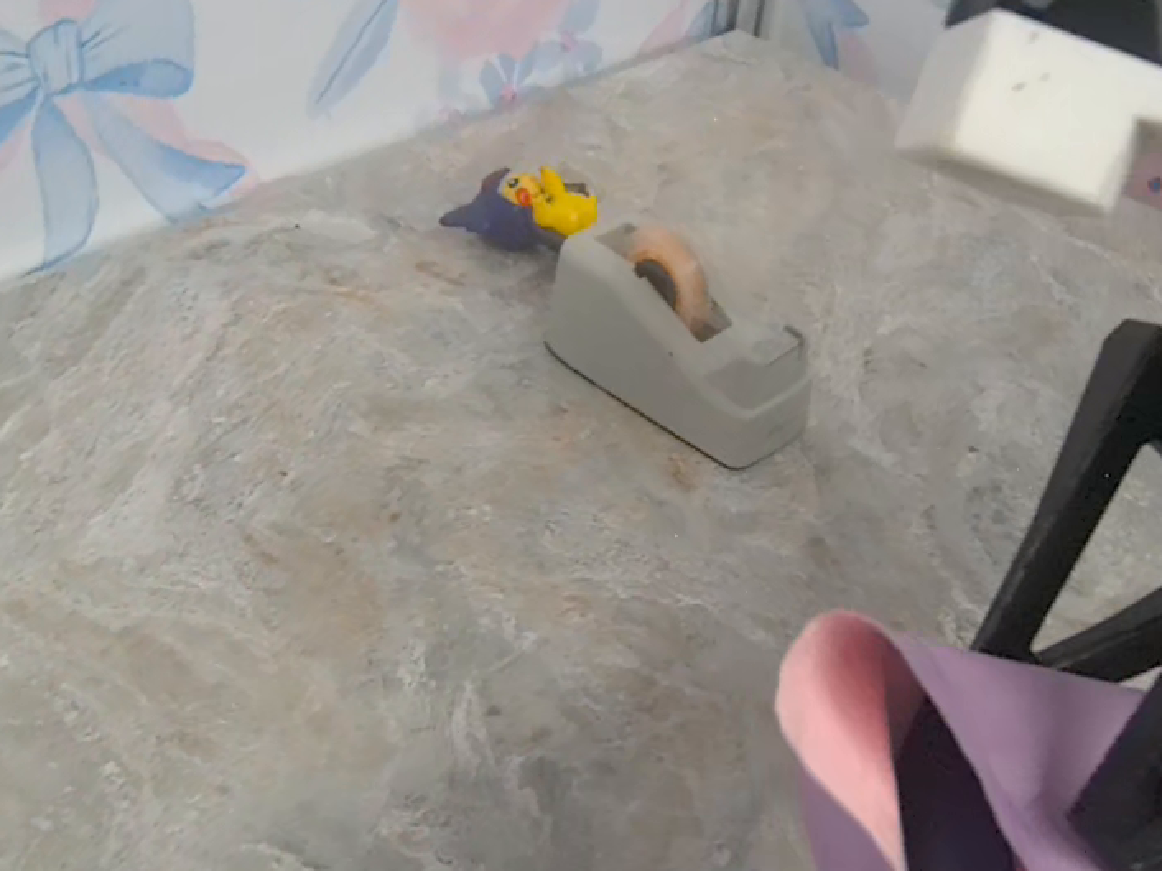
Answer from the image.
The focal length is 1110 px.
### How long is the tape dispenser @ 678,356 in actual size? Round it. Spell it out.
thirteen centimetres

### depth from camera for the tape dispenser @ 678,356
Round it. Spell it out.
forty-six centimetres

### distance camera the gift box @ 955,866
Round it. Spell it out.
eighteen centimetres

